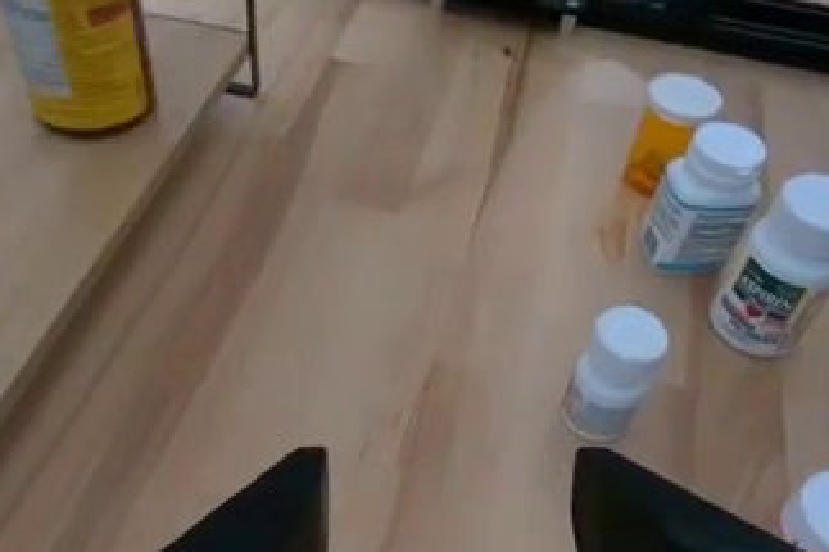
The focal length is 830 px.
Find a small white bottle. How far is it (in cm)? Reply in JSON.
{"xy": [707, 198], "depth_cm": 46.3}
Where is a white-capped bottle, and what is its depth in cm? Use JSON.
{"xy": [617, 368], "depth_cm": 38.3}
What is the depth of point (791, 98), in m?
0.648
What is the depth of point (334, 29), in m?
0.662
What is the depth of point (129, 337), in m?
0.449
